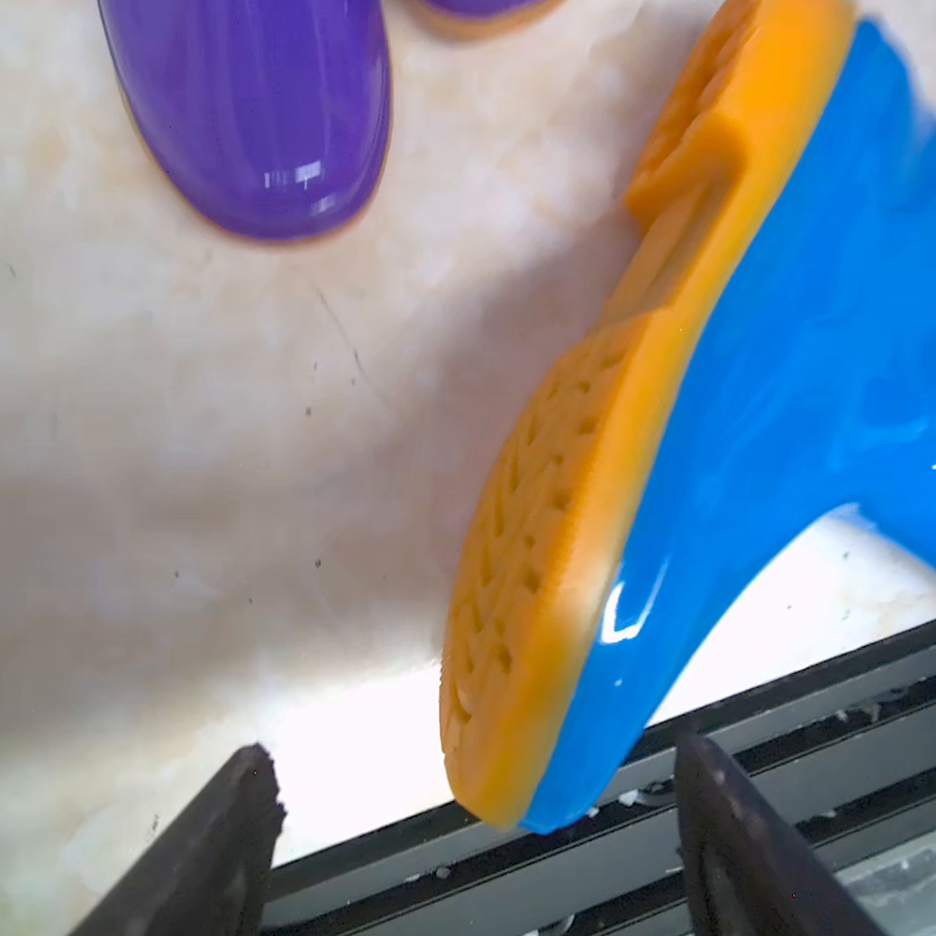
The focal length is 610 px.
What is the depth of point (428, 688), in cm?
20.1
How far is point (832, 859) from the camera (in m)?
0.21
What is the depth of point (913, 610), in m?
0.22
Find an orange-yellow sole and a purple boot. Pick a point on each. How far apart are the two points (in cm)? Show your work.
Orange-yellow sole: at (726, 143), depth ≈ 14.4 cm
Purple boot: at (240, 12), depth ≈ 15.3 cm
Gap in the image plane ≈ 12.4 cm
Depth gap = 15.3 − 14.4 = 0.9 cm
Distance = √(gap in the image plane² + depth gap²) = √(12.4² + 0.9²) = 12.4 cm
